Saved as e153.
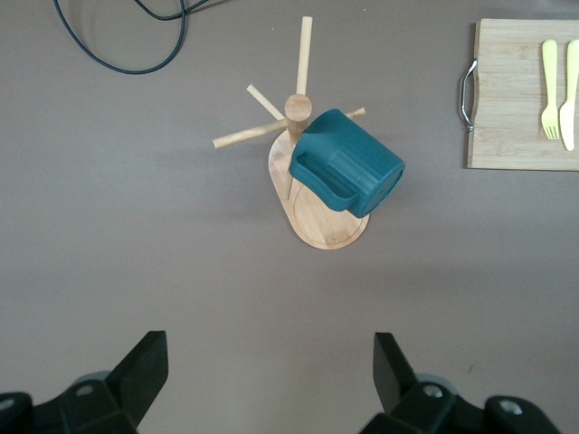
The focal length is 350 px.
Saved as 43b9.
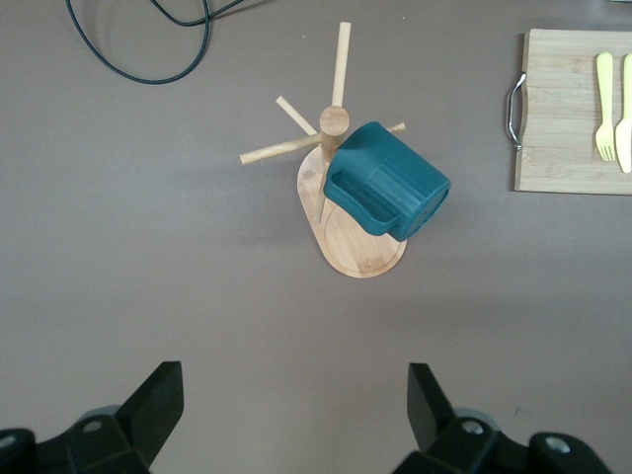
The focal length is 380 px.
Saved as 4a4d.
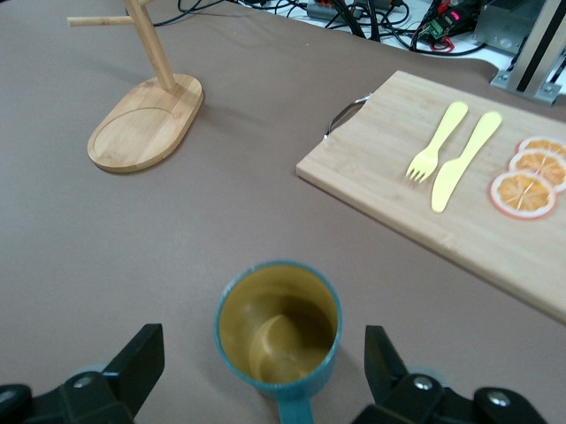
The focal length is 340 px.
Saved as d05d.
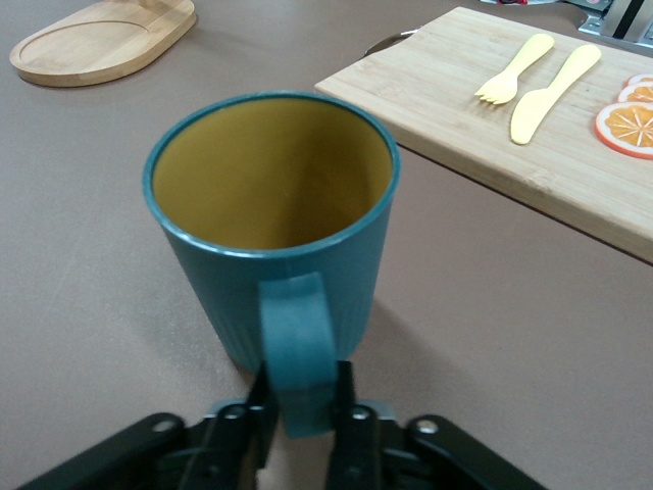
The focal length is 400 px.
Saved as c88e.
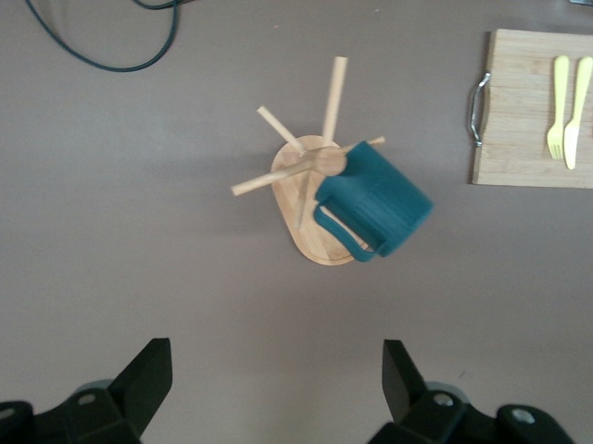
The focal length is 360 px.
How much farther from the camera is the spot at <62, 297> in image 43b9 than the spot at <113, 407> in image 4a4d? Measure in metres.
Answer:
0.525 metres
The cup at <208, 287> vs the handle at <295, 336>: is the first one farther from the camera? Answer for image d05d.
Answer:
Yes
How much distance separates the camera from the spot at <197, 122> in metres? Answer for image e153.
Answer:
0.595 metres
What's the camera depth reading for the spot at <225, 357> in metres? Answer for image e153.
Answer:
0.630 metres
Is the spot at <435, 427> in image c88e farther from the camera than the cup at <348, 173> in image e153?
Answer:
No
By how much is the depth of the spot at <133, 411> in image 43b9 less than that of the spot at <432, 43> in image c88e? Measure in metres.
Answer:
0.443 metres
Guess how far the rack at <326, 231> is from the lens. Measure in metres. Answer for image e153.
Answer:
0.598 metres
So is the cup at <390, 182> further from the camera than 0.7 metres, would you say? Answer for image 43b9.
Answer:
No
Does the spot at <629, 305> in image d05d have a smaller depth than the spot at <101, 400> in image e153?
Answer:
No
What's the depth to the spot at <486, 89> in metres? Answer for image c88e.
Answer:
0.567 metres
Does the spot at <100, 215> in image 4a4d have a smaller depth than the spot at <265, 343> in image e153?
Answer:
Yes
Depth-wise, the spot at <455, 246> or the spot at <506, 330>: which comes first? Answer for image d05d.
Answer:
The spot at <506, 330>
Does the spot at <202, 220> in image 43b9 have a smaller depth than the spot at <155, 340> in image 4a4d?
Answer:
No
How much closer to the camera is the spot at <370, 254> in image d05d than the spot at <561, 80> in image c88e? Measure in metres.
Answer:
0.431 metres
